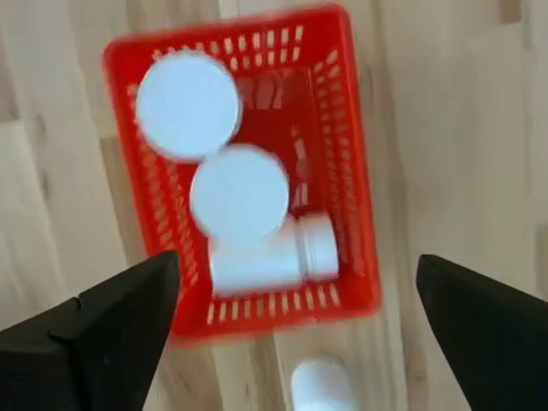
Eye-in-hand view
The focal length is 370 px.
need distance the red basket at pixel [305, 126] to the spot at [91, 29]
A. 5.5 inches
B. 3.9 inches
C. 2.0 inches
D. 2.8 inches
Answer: A
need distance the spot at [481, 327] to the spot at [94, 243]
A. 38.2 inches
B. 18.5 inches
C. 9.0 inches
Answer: C
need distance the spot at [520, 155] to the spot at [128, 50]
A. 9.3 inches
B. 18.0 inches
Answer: A
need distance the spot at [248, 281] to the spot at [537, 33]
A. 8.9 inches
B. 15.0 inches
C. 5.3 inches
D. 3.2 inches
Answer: A
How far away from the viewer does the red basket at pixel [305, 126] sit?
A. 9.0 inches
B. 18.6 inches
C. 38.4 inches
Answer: A
